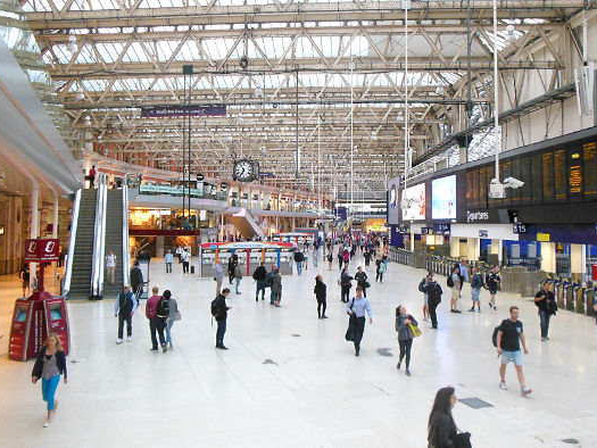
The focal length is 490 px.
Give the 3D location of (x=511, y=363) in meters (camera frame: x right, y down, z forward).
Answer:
(3.66, 2.40, 8.32)

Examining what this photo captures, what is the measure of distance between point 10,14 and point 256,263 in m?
18.6

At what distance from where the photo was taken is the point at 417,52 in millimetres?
24726

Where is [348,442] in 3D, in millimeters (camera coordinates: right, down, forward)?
(539, 2349, 5243)

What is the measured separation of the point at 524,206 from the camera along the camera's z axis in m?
15.9

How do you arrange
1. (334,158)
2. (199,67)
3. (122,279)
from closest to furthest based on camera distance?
(122,279), (199,67), (334,158)

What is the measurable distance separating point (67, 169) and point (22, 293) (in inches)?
224

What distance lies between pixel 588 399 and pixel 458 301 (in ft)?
30.3

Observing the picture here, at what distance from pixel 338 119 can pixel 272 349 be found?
90.7ft

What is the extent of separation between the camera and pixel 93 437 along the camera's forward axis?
5.51 metres

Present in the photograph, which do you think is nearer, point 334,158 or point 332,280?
point 332,280

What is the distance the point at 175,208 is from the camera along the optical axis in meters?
37.4

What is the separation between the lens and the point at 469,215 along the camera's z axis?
67.2 feet

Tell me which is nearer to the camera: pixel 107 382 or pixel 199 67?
pixel 107 382

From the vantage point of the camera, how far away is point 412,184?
1193 inches

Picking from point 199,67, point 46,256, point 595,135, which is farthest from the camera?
point 199,67

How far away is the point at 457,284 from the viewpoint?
13.4 meters

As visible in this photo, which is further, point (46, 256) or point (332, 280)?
point (332, 280)

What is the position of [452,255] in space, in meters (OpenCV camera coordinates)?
(8.52, 1.73, 26.92)

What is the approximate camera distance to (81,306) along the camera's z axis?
15.1m

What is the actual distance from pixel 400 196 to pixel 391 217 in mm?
5897

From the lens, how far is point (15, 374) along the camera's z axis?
8.17 meters

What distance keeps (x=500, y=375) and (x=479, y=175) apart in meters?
13.7
